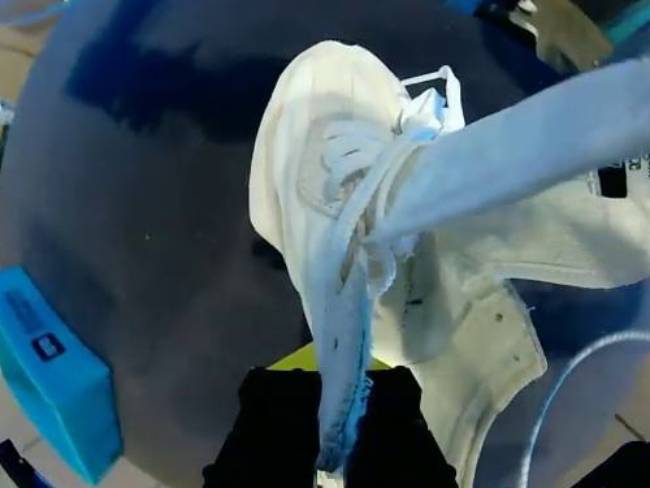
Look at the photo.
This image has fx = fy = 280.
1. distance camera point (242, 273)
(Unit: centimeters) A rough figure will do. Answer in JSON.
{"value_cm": 26}
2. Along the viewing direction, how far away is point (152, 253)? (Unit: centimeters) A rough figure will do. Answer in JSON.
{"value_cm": 27}
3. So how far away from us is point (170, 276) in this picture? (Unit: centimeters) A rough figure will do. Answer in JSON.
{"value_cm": 27}
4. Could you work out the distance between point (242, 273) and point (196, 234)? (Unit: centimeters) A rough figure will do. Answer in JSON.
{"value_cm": 6}
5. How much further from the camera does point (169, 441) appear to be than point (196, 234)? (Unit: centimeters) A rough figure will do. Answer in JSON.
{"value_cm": 6}
